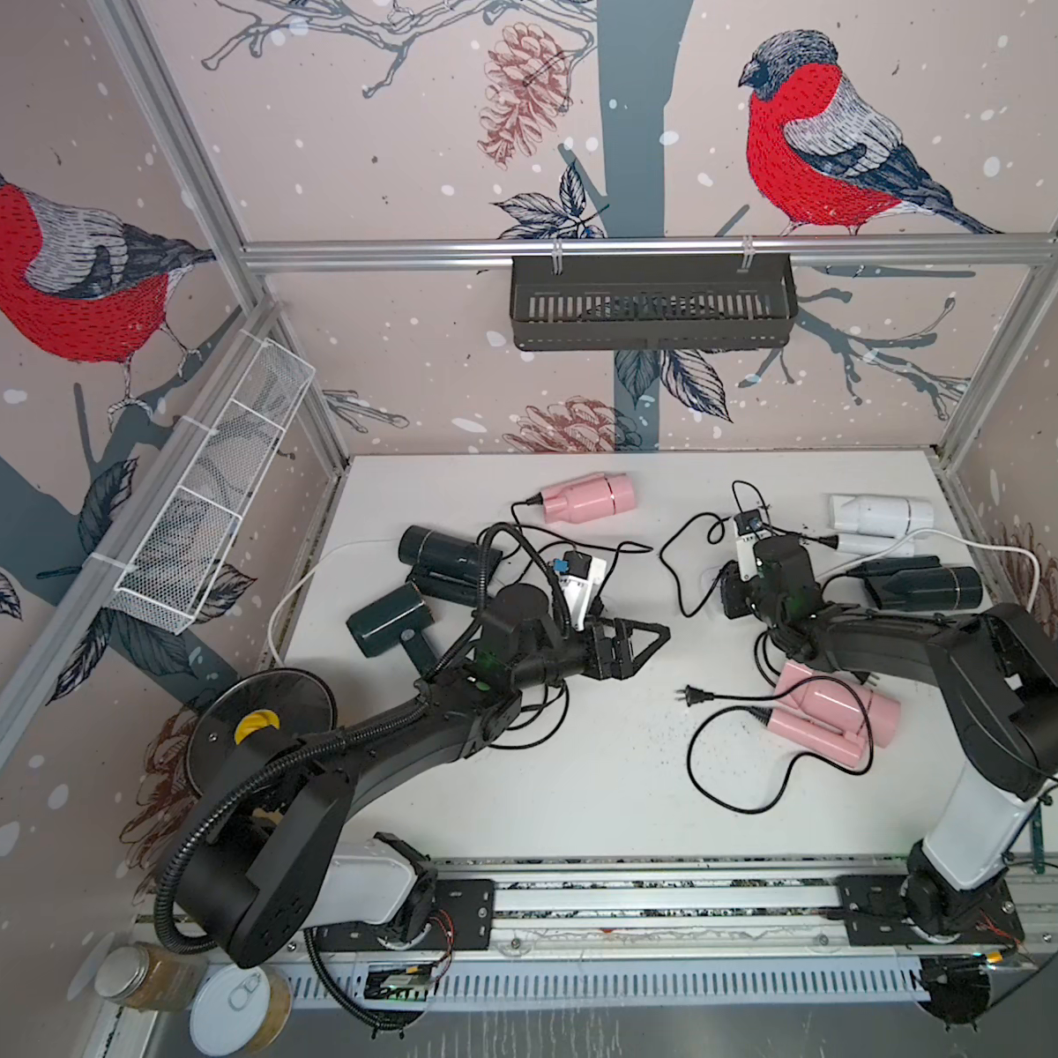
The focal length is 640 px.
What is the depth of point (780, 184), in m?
0.91
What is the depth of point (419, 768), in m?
0.56
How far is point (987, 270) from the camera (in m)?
0.98
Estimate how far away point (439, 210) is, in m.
0.91
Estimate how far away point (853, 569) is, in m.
1.05
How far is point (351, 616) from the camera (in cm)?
94.4
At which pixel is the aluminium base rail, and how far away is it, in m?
(626, 905), 0.762 m
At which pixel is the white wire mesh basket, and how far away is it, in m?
(265, 388), 1.051 m
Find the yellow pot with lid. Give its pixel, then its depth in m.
(249, 721), 0.755 m
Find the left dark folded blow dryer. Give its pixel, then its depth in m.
(455, 569), 1.012 m
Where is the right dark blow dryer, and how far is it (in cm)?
(932, 585), 96.8 cm
